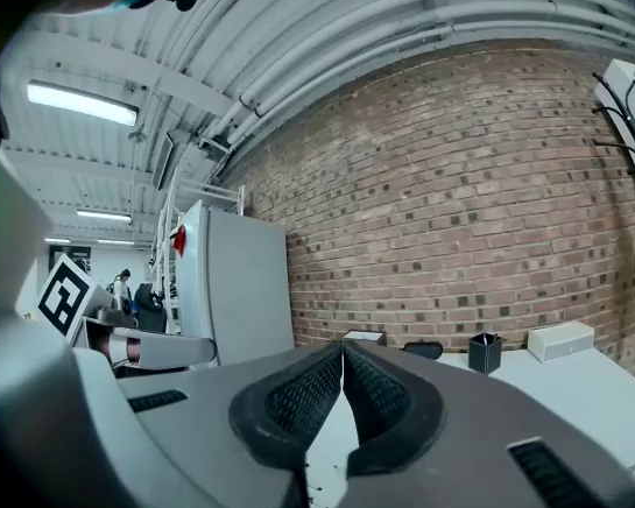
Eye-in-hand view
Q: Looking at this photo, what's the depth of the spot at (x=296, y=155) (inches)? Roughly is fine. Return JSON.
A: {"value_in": 49}
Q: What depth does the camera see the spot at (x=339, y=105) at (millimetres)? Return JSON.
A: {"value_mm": 1035}
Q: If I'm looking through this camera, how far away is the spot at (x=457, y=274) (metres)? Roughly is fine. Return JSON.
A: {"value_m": 0.60}
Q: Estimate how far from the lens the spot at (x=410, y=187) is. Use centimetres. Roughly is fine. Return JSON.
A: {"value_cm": 74}
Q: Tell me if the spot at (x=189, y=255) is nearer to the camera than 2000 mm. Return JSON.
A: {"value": true}
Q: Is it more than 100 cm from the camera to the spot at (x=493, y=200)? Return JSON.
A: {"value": false}
